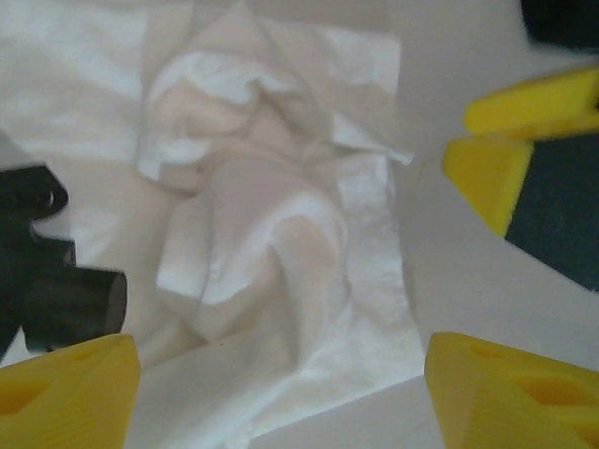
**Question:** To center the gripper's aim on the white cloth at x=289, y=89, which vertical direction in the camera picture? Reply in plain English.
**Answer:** Up, as the camera sees it.

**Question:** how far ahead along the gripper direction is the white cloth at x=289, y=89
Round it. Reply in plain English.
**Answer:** Still 14 centimeters.

